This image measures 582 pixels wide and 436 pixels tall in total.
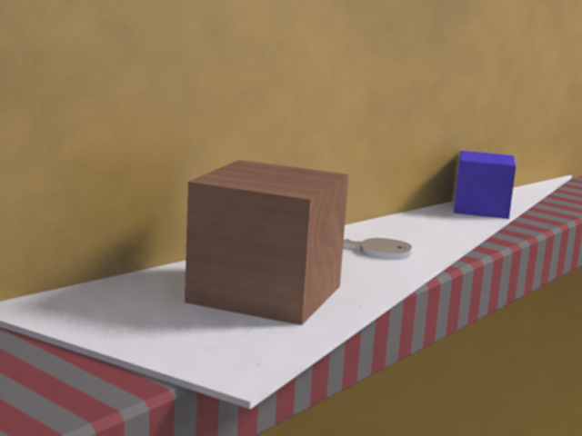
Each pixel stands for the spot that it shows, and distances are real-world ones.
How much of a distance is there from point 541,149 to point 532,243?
0.12 m

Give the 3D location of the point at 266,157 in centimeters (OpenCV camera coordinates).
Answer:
(-1.0, -2.4, 35.9)

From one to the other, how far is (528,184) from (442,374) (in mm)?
1999

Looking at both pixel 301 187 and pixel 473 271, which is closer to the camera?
pixel 301 187

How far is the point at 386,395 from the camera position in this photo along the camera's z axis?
2295mm

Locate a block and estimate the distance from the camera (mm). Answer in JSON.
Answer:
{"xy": [485, 184], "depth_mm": 428}

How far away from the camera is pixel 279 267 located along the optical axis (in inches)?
11.17

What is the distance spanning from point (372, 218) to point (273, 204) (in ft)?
0.47

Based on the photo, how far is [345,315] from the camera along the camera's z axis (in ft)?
0.97

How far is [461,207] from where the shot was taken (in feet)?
1.42

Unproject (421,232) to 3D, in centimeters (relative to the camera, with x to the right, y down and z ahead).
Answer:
(5.8, 0.7, 39.8)

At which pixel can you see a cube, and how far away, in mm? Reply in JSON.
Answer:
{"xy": [265, 240], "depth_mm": 283}

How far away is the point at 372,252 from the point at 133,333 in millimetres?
120

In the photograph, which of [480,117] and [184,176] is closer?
[184,176]

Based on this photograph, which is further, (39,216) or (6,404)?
(39,216)

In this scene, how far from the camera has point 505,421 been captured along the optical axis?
86.45 inches

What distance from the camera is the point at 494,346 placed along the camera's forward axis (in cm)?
264.7

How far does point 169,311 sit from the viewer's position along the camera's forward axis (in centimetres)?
29.1

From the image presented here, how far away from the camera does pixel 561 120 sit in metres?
0.52
